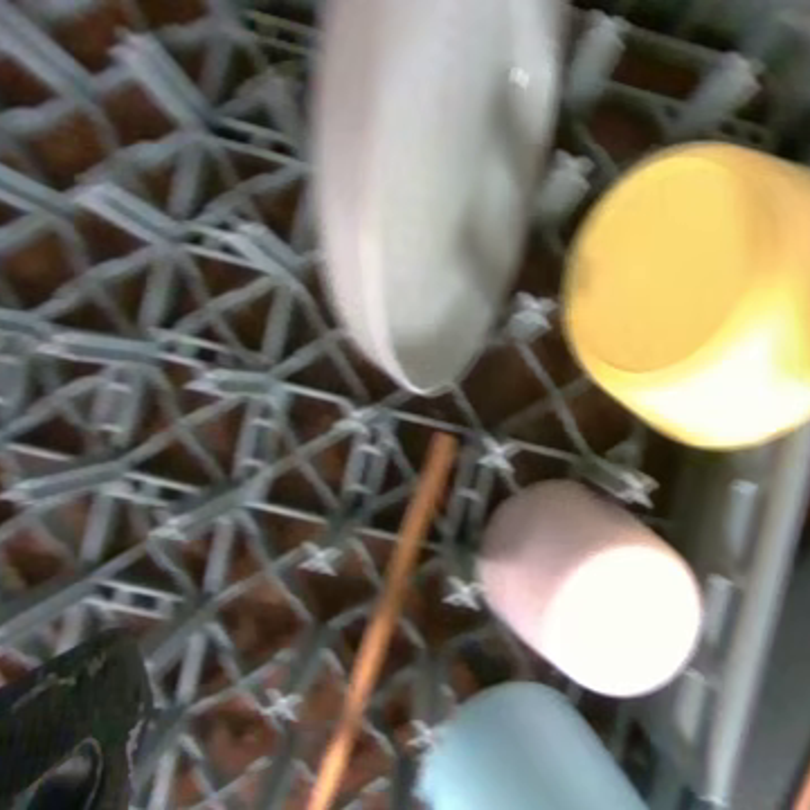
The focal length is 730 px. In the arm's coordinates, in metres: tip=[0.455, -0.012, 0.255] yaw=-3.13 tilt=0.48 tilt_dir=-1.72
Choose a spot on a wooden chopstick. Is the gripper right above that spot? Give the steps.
Wooden chopstick: at (444, 446)
Going straight down, the gripper lands at: (460, 485)
Error right in the picture: about -0.008 m
Error up in the picture: about 0.019 m
Picture right, in the arm's axes = (cos(yaw), sin(yaw)) = (cos(-3.13), sin(-3.13)) = (-1.000, -0.012)
Picture up, in the arm's axes = (-sin(yaw), cos(yaw)) = (0.012, -1.000)
Move = error right * picture right + error up * picture up = -0.008 * (-1.000, -0.012) + 0.019 * (0.012, -1.000) = (0.008, -0.019) m
Target = tip + move = (0.455, -0.012) + (0.008, -0.019) = (0.463, -0.031) m
Length of the move = sqrt(0.008^2 + (-0.019)^2) = 0.021 m
Lined up (within 0.02 m)? 0.021 >= 0.02, so no
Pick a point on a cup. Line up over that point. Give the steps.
Cup: at (588, 583)
Going straight down, the gripper lands at: (460, 485)
Error right in the picture: about 0.043 m
Error up in the picture: about -0.024 m
Picture right, in the arm's axes = (cos(yaw), sin(yaw)) = (cos(-3.13), sin(-3.13)) = (-1.000, -0.012)
Picture up, in the arm's axes = (-sin(yaw), cos(yaw)) = (0.012, -1.000)
Move = error right * picture right + error up * picture up = 0.043 * (-1.000, -0.012) + (-0.024) * (0.012, -1.000) = (-0.043, 0.023) m
Target = tip + move = (0.455, -0.012) + (-0.043, 0.023) = (0.412, 0.011) m
Length of the move = sqrt((-0.043)^2 + 0.023^2) = 0.049 m
Lined up to begin with (within 0.02 m)? 0.049 >= 0.02, so no
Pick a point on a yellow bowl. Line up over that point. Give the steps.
Yellow bowl: at (723, 262)
Going straight down, the gripper lands at: (460, 485)
Error right in the picture: about 0.085 m
Error up in the picture: about 0.086 m
Picture right, in the arm's axes = (cos(yaw), sin(yaw)) = (cos(-3.13), sin(-3.13)) = (-1.000, -0.012)
Picture up, in the arm's axes = (-sin(yaw), cos(yaw)) = (0.012, -1.000)
Move = error right * picture right + error up * picture up = 0.085 * (-1.000, -0.012) + 0.086 * (0.012, -1.000) = (-0.084, -0.087) m
Target = tip + move = (0.455, -0.012) + (-0.084, -0.087) = (0.371, -0.099) m
Length of the move = sqrt((-0.084)^2 + (-0.087)^2) = 0.121 m
Lined up to begin with (within 0.02 m)? 0.121 >= 0.02, so no
